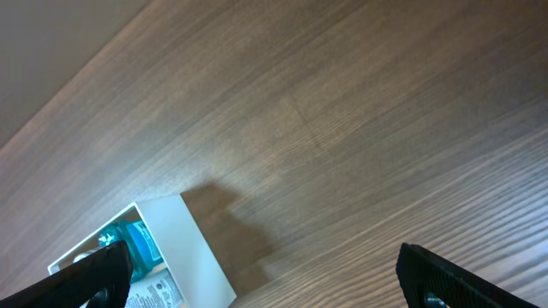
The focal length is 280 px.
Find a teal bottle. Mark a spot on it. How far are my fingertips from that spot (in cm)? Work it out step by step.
Where the fingertips would meet: at (270, 254), depth ~ 9.5 cm
Teal bottle: at (126, 231), depth ~ 34.7 cm
Ahead = object depth - fingertip depth = 34.7 - 9.5 = 25.2 cm
Right of the fingertips ~ -18.2 cm
Down from the fingertips ~ 6.4 cm
Total distance = sqrt(ahead**2 + right**2 + down**2) = sqrt(25.2**2 + (-18.2)**2 + 6.4**2) = 31.7 cm
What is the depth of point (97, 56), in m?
0.52
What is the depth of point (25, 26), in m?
0.41
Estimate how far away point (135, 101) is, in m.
0.49
